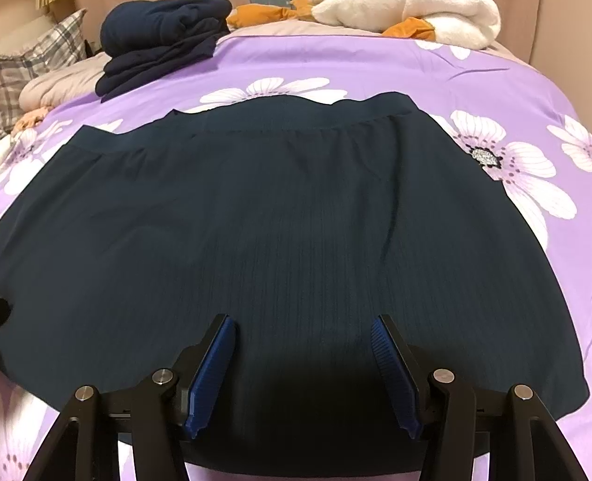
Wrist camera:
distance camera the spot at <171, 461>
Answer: 4.3 cm
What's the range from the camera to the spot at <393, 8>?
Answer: 46.3 cm
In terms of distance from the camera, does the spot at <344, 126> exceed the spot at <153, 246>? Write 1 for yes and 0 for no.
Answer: 1
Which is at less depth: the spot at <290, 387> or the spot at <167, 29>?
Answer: the spot at <290, 387>
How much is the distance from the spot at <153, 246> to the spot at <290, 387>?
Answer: 10.8 cm
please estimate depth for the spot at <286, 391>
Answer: 10.0 cm
